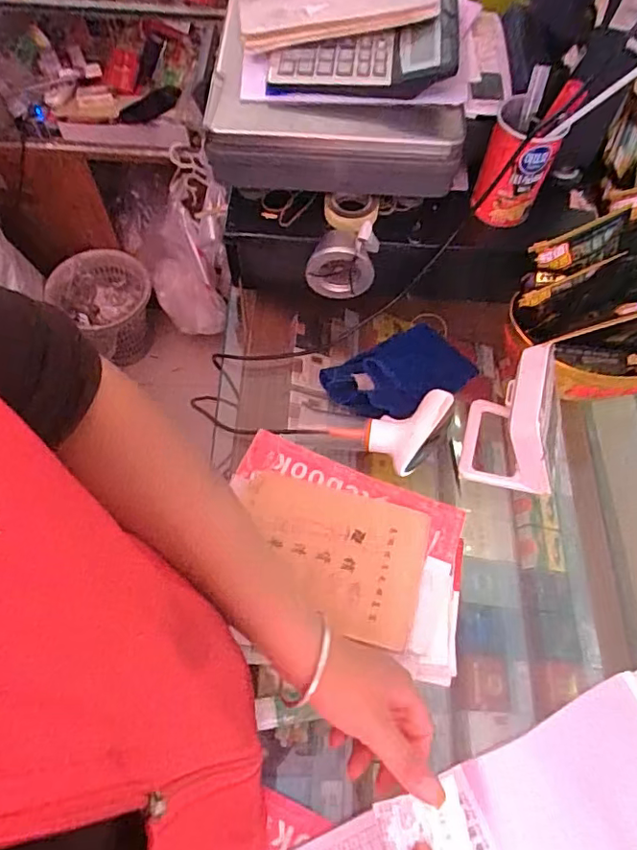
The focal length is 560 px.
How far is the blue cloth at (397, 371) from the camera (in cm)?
62.3
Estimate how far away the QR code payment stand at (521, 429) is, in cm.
55.0
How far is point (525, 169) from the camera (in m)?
0.55
